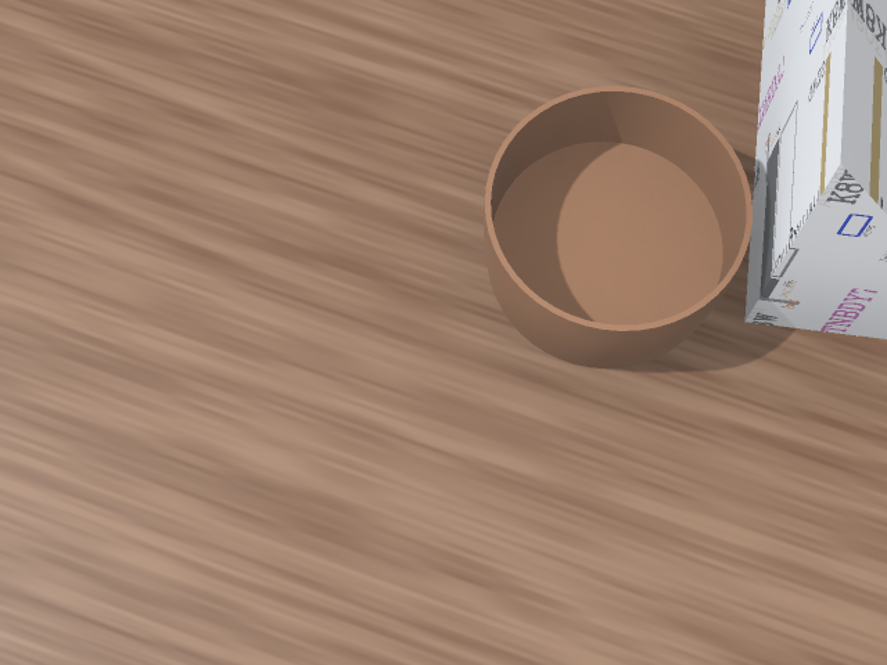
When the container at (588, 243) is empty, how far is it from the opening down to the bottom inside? about 1.8 cm
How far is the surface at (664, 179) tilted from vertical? about 90°
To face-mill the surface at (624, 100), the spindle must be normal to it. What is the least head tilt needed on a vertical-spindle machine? about 90°
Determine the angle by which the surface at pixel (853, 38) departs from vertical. about 38°
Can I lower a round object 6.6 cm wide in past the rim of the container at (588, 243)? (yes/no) no
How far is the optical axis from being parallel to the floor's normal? about 19°
